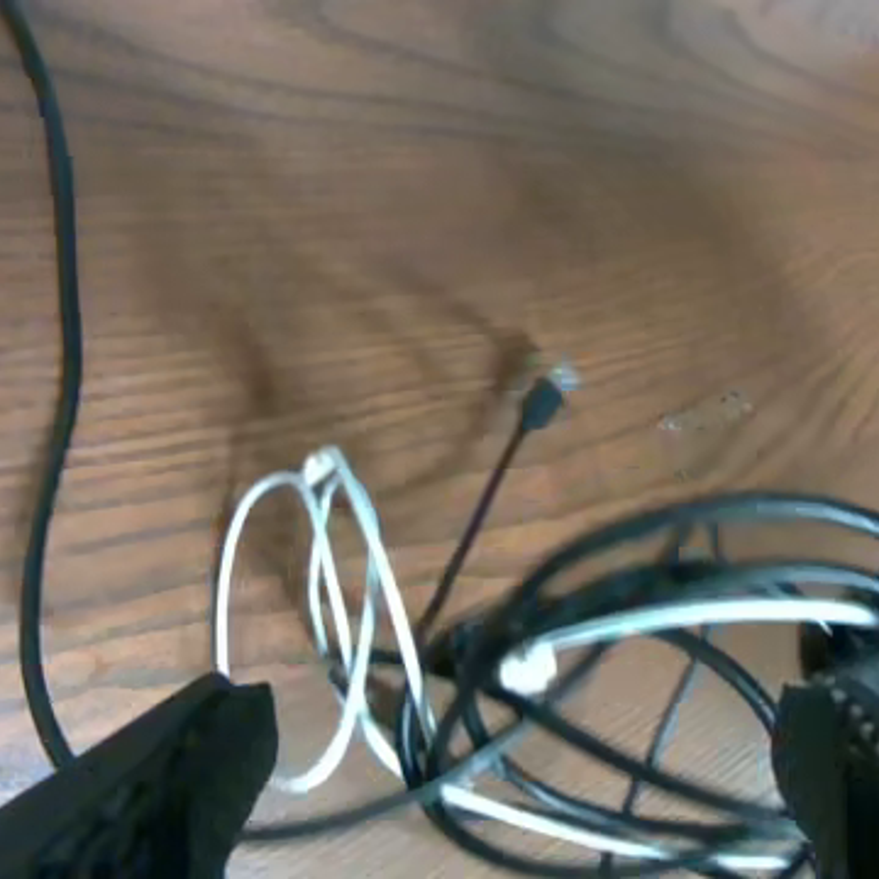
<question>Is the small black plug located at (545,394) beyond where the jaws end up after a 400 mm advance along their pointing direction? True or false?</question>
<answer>False.</answer>
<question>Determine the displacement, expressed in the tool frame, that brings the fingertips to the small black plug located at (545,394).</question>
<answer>8 mm right, then 69 mm down, then 267 mm forward.</answer>
